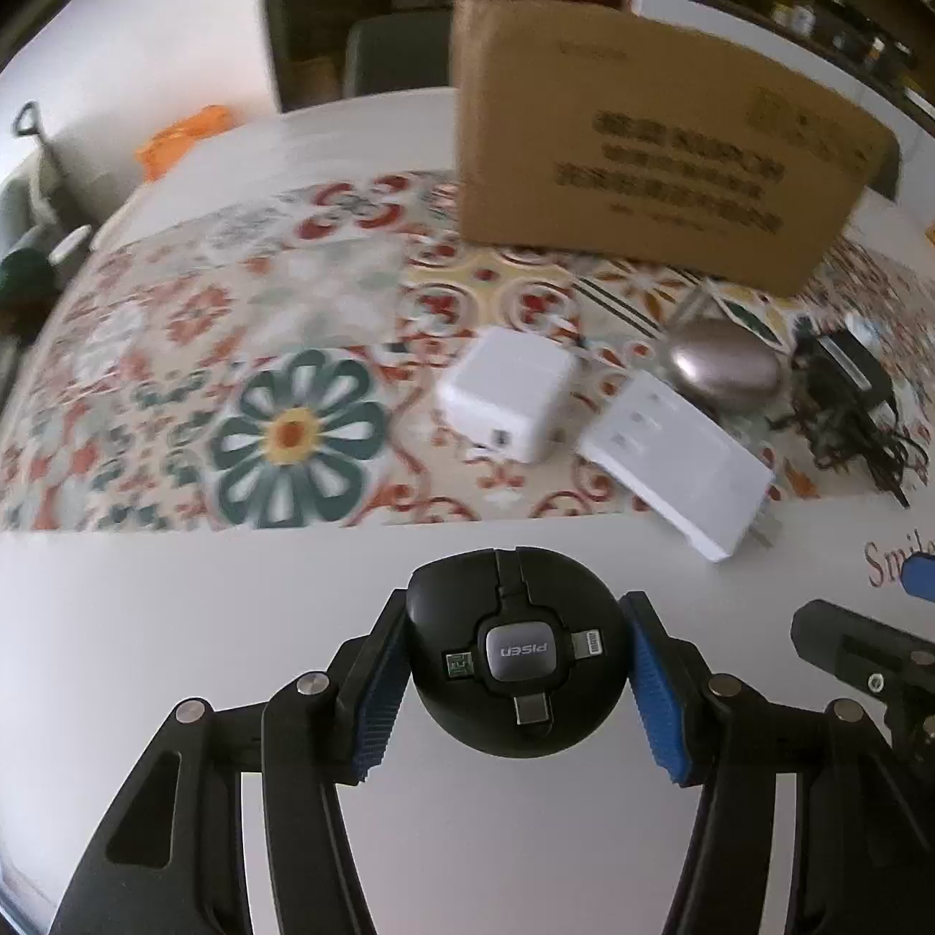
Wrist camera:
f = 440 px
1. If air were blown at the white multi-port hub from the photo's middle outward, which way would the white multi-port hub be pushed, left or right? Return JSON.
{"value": "right"}
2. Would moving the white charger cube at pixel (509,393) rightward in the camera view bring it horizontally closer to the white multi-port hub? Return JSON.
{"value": "yes"}
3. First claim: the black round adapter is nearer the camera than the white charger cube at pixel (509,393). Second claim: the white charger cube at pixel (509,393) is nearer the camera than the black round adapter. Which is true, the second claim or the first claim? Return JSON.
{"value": "the first claim"}
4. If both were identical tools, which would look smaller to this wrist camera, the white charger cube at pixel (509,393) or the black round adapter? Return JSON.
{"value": "the white charger cube"}
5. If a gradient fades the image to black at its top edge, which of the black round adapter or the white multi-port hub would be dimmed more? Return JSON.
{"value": "the white multi-port hub"}
